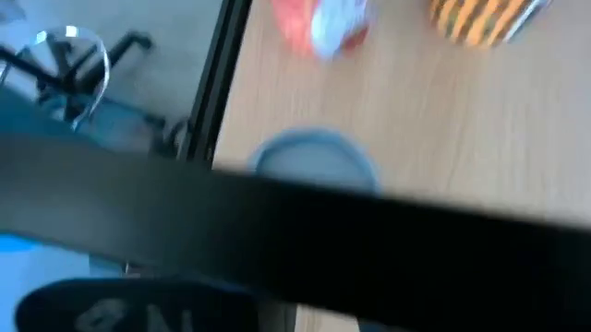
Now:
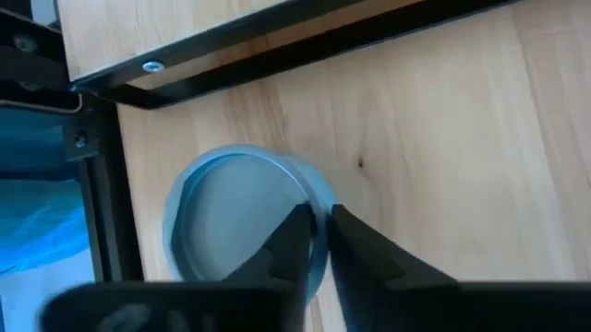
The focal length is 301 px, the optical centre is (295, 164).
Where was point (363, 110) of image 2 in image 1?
out of view
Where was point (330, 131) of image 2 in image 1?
out of view
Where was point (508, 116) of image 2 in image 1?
out of view
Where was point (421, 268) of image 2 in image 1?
on the gripper
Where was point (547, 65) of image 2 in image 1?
out of view
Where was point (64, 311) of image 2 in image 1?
on the gripper
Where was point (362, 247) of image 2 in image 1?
on the gripper
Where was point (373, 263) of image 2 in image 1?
on the gripper
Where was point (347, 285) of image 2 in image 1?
on the gripper
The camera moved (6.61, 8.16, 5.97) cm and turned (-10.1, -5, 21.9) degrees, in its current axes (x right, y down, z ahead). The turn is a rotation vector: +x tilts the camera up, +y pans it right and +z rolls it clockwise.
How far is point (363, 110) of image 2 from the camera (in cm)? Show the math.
Match in image 1: out of view, so can't triangulate
Estimated depth ~ 12.4 cm
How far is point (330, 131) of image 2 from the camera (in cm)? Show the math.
Match in image 1: out of view, so can't triangulate
Estimated depth ~ 12.9 cm
